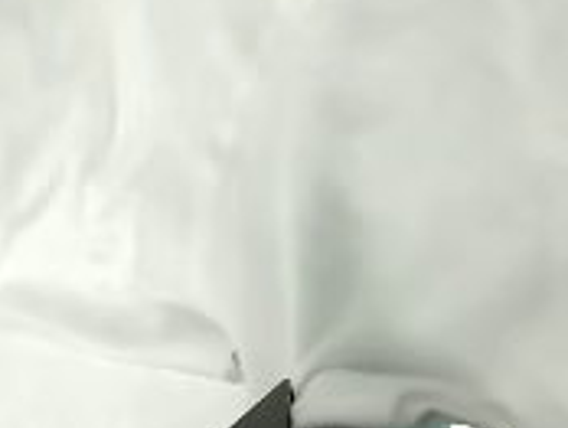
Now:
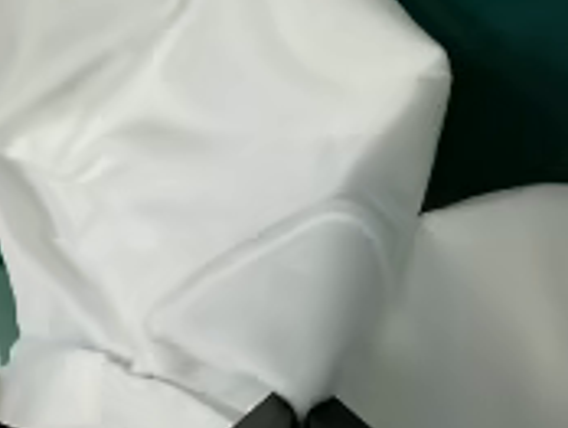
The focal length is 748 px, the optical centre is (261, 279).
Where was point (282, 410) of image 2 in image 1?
on the gripper
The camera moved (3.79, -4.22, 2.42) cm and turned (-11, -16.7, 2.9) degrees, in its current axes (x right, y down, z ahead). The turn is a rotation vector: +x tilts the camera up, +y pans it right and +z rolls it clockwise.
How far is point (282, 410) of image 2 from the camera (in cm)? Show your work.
In image 1: it moves with the camera, so can't triangulate
Depth by eye ~ 14.6 cm
